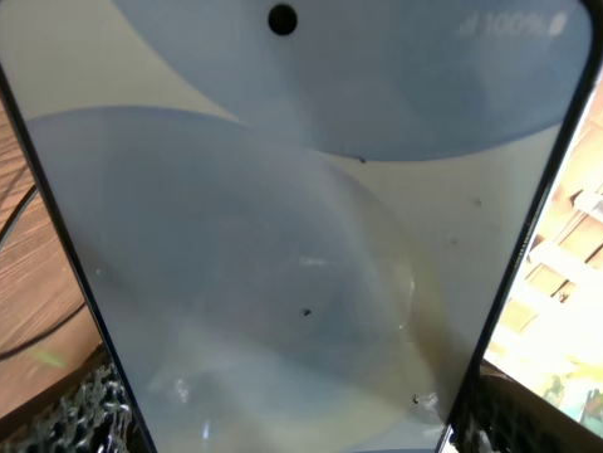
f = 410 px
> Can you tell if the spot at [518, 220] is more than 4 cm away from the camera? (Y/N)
Y.
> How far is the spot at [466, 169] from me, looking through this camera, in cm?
Roughly 6.1 cm.
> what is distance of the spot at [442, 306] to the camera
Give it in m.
Looks like 0.074 m.
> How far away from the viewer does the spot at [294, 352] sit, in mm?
81 mm from the camera.
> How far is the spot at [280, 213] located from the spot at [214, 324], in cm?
I'd say 2.7 cm.
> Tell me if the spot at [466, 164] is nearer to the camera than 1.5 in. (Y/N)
N.
